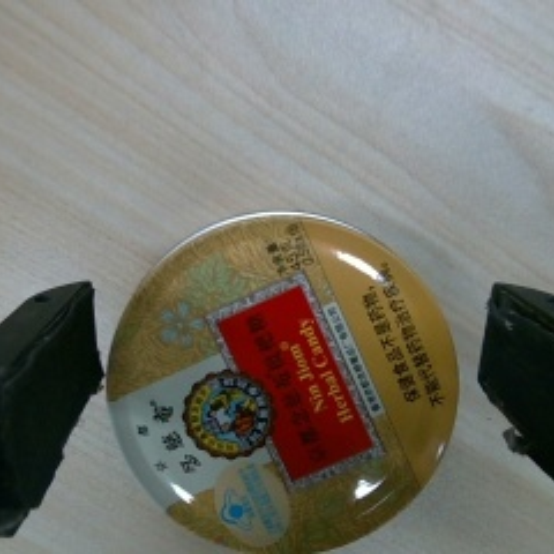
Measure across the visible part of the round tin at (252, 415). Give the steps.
Actual size ~ 6.8 cm
Edges: (162, 506), (403, 264)
Apparent size = sqrt((403 - 162)**2 + (506 - 264)**2) = 342 px
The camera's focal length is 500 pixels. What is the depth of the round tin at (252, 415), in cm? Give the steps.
Distance = focal length * actual size / apparent size = 500 * 6.8 / 342 = 9.9 cm
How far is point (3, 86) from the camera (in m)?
0.115
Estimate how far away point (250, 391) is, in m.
0.098
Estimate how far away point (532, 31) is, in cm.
11.2
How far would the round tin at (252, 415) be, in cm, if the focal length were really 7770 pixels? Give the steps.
Distance = focal length * actual size / apparent size = 7770 * 6.8 / 342 = 154.5 cm
